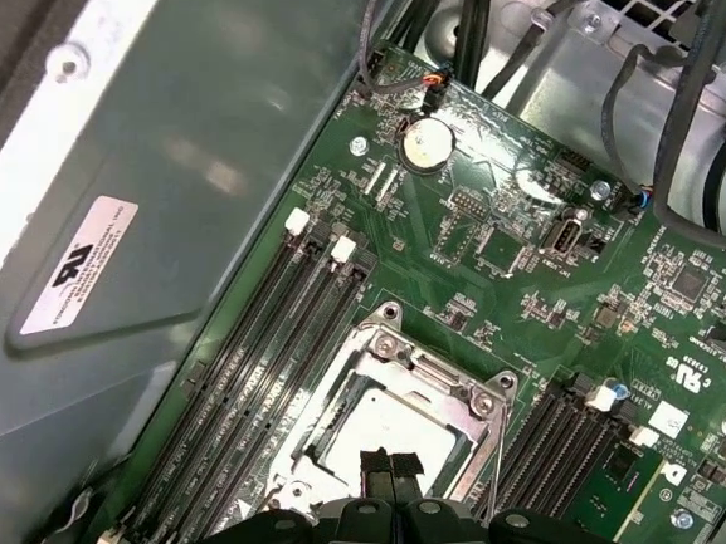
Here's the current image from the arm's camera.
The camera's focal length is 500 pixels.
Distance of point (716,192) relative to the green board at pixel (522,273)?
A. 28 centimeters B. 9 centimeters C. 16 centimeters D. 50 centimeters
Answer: B
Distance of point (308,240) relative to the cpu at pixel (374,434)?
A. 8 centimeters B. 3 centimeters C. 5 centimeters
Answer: A
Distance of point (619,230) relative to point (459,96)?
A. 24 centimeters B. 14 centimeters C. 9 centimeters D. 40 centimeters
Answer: C
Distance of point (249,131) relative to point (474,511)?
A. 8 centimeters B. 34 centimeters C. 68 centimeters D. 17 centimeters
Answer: D
